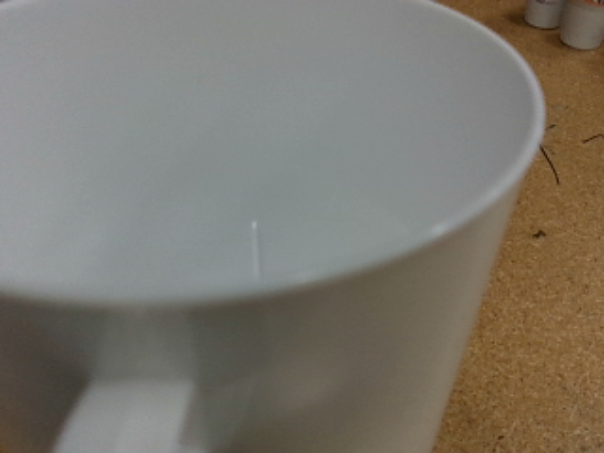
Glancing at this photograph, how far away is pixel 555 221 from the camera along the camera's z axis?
1.104 ft

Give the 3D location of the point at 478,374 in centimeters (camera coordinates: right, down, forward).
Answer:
(7.6, 6.7, 26.3)

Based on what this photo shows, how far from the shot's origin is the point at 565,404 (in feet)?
0.825

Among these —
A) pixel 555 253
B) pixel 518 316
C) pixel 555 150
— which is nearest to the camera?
pixel 518 316

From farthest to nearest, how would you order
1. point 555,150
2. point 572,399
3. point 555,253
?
point 555,150 → point 555,253 → point 572,399

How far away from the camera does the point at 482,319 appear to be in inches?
11.20

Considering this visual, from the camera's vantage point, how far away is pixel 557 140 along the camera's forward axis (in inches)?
15.63

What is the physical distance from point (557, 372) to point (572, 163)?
6.57 inches

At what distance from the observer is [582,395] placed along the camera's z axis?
0.836 feet

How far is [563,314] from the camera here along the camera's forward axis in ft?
0.943

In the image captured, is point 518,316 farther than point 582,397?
Yes

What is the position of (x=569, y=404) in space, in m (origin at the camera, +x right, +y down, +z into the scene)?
(0.111, 0.077, 0.251)

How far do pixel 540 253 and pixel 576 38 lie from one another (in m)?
0.270

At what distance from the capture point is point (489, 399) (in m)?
0.254

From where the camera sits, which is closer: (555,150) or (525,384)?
(525,384)

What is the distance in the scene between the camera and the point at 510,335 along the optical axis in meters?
0.279

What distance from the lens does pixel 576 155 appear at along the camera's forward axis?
1.258 feet

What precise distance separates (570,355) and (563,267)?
5.8 centimetres

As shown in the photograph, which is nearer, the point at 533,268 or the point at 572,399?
the point at 572,399

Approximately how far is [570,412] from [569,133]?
0.221m

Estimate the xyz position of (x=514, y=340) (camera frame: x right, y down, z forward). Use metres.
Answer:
(0.096, 0.055, 0.276)

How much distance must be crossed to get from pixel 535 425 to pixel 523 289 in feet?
0.250

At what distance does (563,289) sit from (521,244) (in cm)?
3.5
